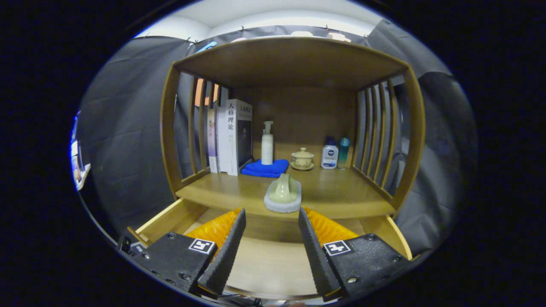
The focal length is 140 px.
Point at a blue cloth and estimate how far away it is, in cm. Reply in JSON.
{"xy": [254, 169], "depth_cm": 43.5}
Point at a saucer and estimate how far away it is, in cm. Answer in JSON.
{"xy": [300, 169], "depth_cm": 47.7}
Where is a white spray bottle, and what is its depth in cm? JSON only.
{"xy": [266, 137], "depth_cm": 50.4}
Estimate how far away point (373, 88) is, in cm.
29.4
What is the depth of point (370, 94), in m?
0.333
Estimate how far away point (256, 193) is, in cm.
31.2
